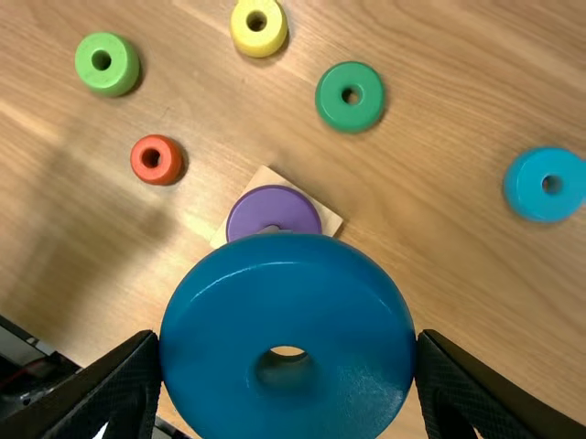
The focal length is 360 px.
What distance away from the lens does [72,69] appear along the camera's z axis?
32.5 centimetres

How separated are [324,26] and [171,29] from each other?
137mm

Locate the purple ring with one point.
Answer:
(273, 210)

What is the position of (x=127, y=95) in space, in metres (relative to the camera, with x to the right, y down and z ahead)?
(-0.146, -0.116, 0.324)

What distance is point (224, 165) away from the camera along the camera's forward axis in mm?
322

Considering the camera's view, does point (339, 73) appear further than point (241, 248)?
Yes

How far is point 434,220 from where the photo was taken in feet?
1.026

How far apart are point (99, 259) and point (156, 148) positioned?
12.2 centimetres

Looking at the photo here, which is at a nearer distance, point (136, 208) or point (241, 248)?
point (241, 248)

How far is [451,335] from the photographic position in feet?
1.043

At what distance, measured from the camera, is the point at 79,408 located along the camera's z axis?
57mm

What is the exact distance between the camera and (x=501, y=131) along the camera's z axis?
0.304m

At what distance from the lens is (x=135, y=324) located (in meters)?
0.337

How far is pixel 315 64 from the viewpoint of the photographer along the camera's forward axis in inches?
12.23

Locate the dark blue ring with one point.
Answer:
(285, 303)

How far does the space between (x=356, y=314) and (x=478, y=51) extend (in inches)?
12.28

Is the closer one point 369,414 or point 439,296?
point 369,414

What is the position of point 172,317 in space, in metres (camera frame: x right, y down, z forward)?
(-0.027, 0.023, 0.084)

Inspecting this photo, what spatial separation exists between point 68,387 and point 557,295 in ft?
1.225
